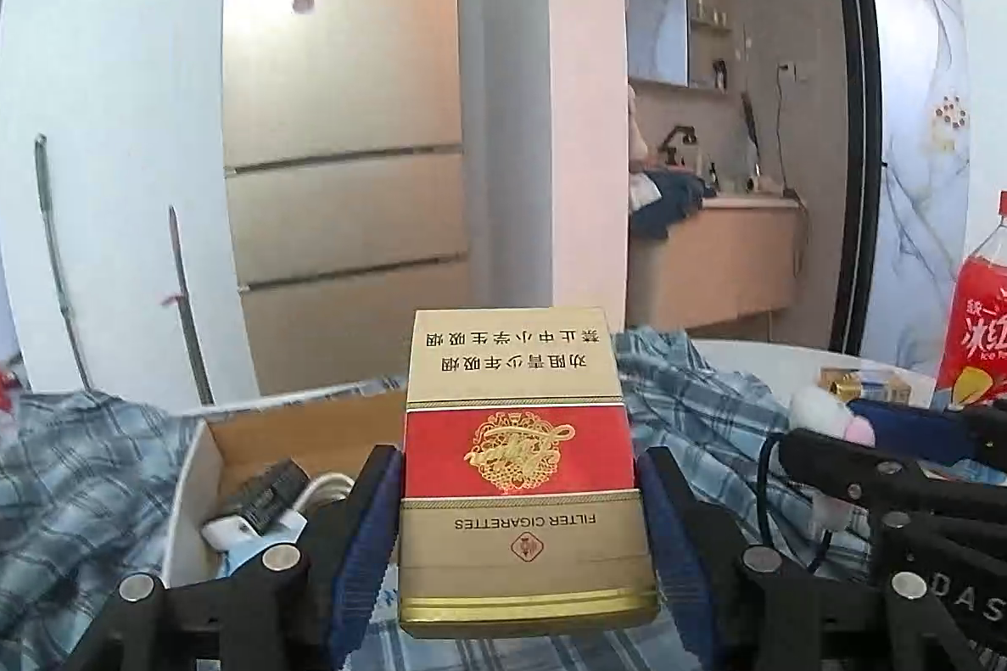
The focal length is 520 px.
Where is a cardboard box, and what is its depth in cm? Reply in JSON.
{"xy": [519, 512], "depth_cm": 10.9}
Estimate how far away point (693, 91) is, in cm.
188.4
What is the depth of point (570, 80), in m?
1.243
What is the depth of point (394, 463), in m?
0.113
